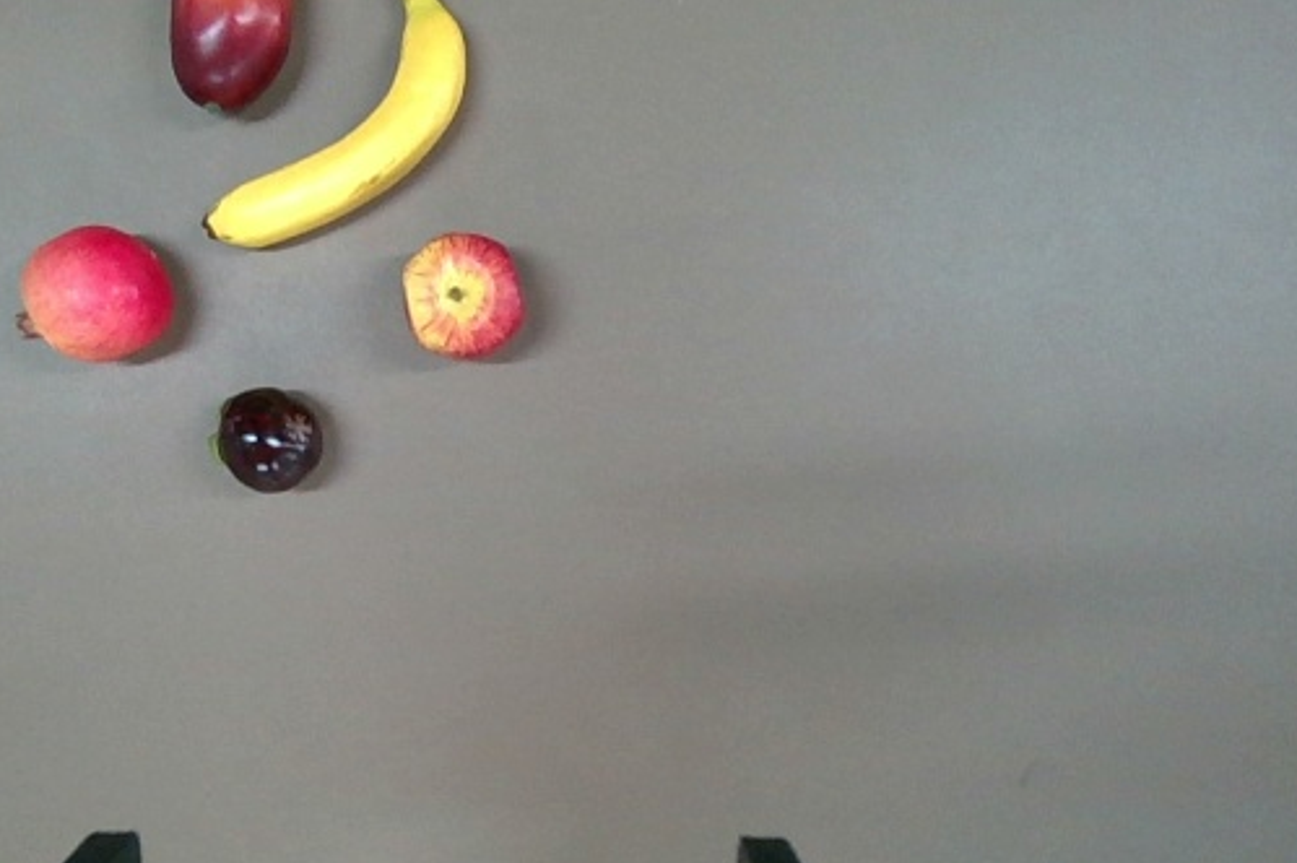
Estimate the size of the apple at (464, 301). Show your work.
True span: about 6.8 cm
Opposite edges: (453, 232), (474, 357)
Span in pixels = sqrt((474 - 453)^2 + (357 - 232)^2) = 127 px
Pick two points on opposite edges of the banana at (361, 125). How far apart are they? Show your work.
True span: about 16.3 cm
Opposite edges: (270, 245), (448, 14)
Span in pixels = sqrt((448 - 270)^2 + (245 - 14)^2) = 292 px
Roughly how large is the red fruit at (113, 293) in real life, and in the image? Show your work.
True span: about 8.0 cm
Opposite edges: (22, 293), (172, 293)
Span in pixels = 172 - 22 = 150 px
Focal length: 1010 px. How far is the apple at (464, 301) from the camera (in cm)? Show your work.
Depth = focal length * true span / span in pixels = 1010 * 6.8 / 127 = 54.1 cm
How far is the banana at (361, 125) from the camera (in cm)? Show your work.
Depth = focal length * true span / span in pixels = 1010 * 16.3 / 292 = 56.4 cm
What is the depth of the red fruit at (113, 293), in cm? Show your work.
Depth = focal length * true span / span in pixels = 1010 * 8.0 / 150 = 53.9 cm
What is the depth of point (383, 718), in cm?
64.3
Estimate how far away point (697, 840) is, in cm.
65.2
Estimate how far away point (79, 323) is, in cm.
54.8
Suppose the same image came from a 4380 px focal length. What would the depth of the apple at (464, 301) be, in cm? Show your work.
Depth = focal length * true span / span in pixels = 4380 * 6.8 / 127 = 234.5 cm
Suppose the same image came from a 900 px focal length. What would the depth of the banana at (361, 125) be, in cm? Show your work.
Depth = focal length * true span / span in pixels = 900 * 16.3 / 292 = 50.2 cm
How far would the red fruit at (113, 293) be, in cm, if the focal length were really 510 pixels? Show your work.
Depth = focal length * true span / span in pixels = 510 * 8.0 / 150 = 27.2 cm
